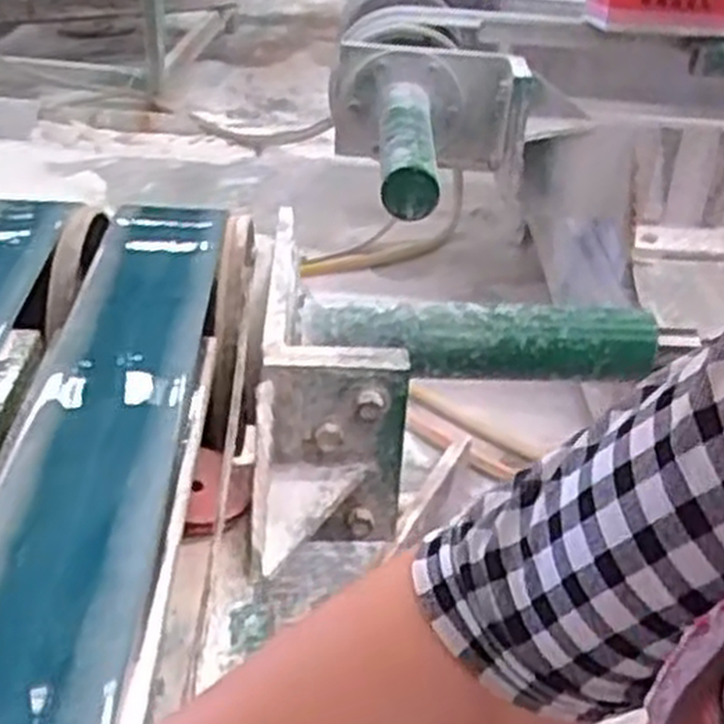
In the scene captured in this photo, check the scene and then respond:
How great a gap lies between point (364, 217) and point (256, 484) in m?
2.013

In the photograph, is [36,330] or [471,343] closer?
[36,330]

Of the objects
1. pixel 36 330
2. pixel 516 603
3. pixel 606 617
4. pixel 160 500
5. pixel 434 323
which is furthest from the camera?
pixel 434 323

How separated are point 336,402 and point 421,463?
3.518 feet

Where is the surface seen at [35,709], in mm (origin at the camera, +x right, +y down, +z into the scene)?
(-172, 182, 552)

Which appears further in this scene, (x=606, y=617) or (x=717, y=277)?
(x=717, y=277)

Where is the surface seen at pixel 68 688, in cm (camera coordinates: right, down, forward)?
(-15.9, 17.6, 56.7)

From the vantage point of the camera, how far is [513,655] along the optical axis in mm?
307

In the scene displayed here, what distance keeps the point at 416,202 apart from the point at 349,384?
1.971 ft

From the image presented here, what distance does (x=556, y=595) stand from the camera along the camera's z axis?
29.2 centimetres

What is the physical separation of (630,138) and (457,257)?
0.992m

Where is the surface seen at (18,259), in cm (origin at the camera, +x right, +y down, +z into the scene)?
(-33.7, -10.2, 98.9)

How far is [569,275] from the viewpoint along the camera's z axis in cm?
235.0

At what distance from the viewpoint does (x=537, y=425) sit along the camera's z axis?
2.123m

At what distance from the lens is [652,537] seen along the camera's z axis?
26.7 centimetres

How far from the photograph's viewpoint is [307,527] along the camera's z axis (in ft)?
2.948

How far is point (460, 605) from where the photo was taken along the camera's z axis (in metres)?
0.318

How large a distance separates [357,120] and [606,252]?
2.034 ft

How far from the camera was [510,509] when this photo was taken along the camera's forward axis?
0.317m

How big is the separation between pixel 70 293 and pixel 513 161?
1.032 meters

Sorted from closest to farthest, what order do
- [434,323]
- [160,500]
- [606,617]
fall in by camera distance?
[606,617] → [160,500] → [434,323]

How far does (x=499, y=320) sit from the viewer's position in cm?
111.4

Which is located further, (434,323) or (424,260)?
(424,260)
